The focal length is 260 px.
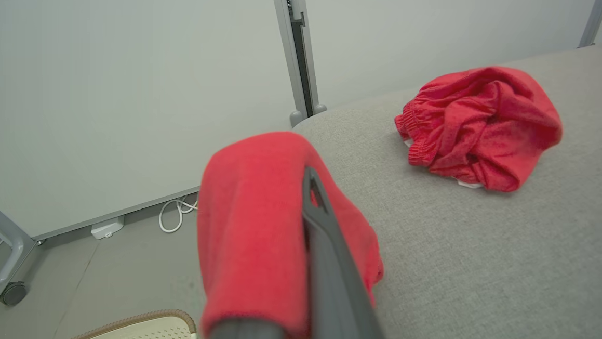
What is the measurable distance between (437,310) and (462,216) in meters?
0.094

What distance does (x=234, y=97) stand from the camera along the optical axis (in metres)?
0.696

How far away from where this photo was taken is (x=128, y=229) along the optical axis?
0.846 meters

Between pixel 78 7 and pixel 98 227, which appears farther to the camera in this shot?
pixel 98 227

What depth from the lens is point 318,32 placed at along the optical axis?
2.143 ft

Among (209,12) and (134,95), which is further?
(134,95)

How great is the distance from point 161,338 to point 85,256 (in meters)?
0.529

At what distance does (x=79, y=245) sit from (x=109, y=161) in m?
0.358

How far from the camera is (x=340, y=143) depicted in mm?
387

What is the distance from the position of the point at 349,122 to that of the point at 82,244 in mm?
958

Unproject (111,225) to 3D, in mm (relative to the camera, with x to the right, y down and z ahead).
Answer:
(-633, 187, 834)

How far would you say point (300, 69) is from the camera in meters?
0.710

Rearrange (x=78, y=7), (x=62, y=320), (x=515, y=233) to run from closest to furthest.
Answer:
(x=515, y=233), (x=78, y=7), (x=62, y=320)

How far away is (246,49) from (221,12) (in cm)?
9.7

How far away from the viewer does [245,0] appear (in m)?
0.573

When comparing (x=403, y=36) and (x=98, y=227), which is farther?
(x=98, y=227)

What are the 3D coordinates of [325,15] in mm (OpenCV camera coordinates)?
(62, -394, 632)

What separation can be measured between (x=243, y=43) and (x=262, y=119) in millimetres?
212

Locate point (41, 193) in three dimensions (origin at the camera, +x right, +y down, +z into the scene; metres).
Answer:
(-0.754, 0.069, 0.704)

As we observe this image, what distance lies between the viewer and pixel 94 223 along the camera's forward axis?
831 mm

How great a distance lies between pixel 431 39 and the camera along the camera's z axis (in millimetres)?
736

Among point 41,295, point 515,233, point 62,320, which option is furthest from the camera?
point 41,295

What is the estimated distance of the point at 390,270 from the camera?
22.6 cm
